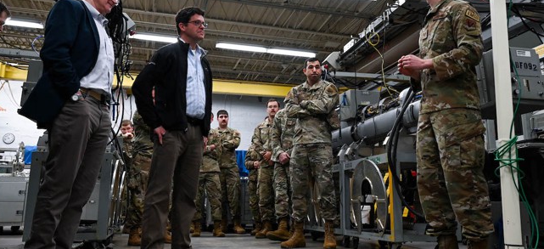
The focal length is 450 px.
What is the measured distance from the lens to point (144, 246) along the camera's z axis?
268cm

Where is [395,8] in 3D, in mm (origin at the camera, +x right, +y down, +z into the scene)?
(1214, -1138, 4324)

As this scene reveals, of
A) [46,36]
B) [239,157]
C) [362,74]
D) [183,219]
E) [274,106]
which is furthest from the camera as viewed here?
[239,157]

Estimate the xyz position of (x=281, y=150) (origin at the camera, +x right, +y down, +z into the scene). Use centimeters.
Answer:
(11, 29, 492)

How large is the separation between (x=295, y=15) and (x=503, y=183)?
9.34 meters

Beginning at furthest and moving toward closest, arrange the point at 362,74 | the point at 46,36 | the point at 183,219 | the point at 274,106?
the point at 274,106 > the point at 362,74 > the point at 183,219 > the point at 46,36

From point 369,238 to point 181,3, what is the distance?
26.5 ft

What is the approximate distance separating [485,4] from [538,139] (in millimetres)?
1422

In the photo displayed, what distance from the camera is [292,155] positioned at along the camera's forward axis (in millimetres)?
4114

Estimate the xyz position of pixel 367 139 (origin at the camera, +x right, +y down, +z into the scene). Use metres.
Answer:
(0.93, 0.15, 4.26)

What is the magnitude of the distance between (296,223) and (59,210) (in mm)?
2262

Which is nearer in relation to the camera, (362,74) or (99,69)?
(99,69)

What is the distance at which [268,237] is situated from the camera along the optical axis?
17.1ft

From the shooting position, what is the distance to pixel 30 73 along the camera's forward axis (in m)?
2.98

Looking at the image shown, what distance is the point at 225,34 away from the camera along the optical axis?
11.2m

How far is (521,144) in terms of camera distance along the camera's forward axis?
2.44m

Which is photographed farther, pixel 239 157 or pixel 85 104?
pixel 239 157

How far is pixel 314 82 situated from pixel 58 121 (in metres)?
2.50

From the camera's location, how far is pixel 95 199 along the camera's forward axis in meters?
3.43

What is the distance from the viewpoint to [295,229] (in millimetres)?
3977

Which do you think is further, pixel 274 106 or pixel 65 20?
pixel 274 106

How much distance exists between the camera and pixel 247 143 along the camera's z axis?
14.9 meters

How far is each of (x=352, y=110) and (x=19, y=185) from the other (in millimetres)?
5049
